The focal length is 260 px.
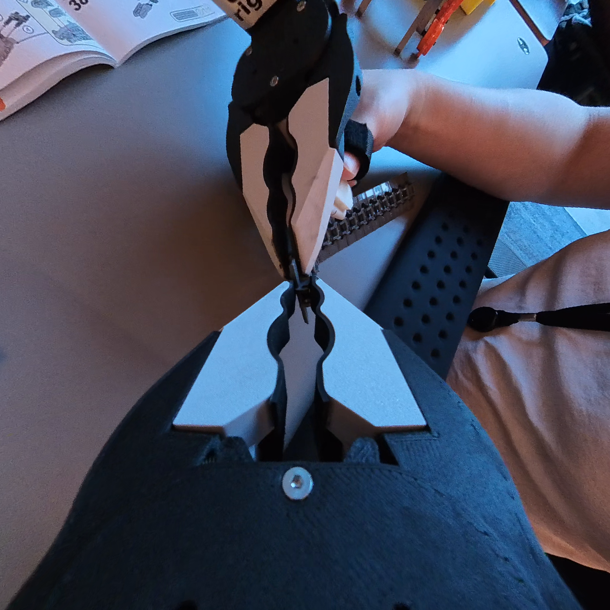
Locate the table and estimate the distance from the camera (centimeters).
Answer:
(115, 231), 17.3 centimeters

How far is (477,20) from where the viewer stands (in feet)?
1.44

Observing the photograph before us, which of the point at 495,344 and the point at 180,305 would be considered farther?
the point at 495,344

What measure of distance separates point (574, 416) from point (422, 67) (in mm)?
446

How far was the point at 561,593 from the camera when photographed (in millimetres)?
41

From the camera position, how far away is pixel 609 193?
0.904ft

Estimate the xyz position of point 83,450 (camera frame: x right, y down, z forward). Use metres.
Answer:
(-0.126, 0.083, 0.146)

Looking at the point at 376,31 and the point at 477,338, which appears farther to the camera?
the point at 376,31

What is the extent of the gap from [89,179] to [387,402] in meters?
0.23

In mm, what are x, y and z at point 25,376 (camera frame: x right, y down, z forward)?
(-155, 40, 142)

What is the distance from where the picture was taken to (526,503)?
0.841 ft

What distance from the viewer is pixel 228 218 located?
8.06 inches

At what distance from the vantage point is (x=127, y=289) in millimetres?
169

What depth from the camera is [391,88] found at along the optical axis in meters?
0.20

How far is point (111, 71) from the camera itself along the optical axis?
0.19 metres

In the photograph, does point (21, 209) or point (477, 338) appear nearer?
point (21, 209)

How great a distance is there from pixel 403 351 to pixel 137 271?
0.17 m

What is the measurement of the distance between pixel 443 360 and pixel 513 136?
0.23 meters
